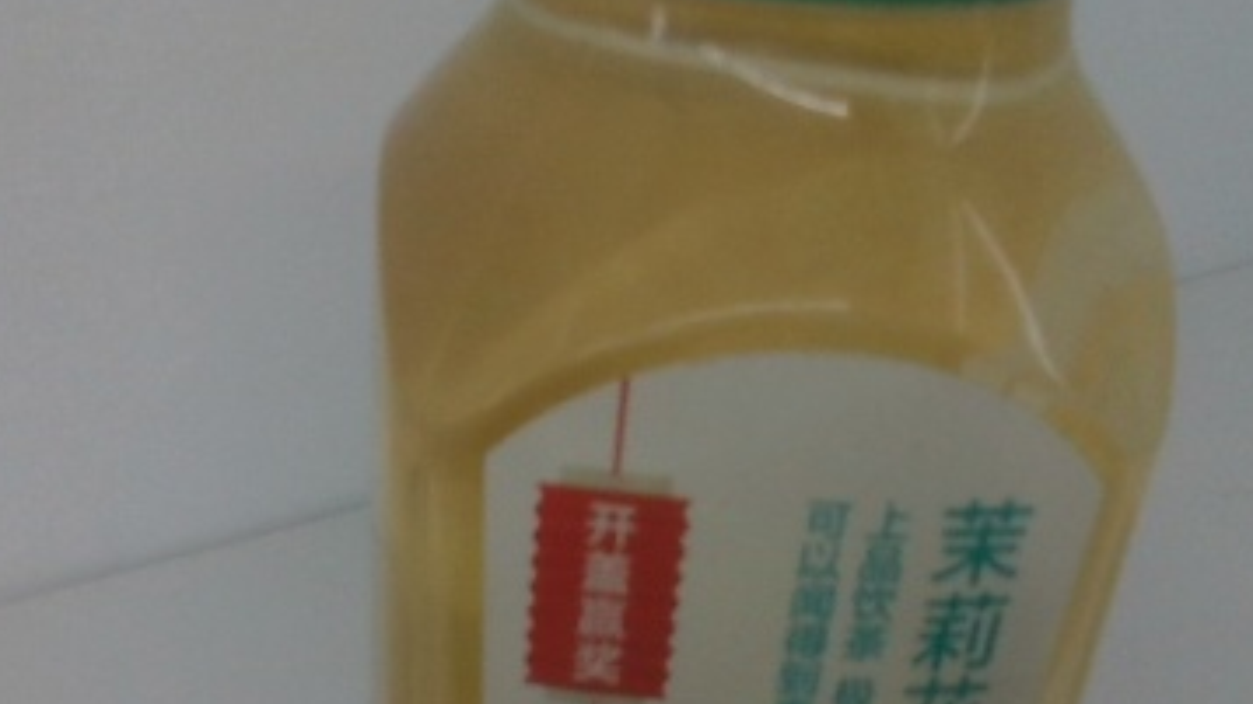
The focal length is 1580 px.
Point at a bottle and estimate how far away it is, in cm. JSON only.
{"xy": [719, 674], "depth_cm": 11.5}
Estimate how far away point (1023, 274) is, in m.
0.423
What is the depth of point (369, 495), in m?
0.330
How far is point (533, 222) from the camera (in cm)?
31.7
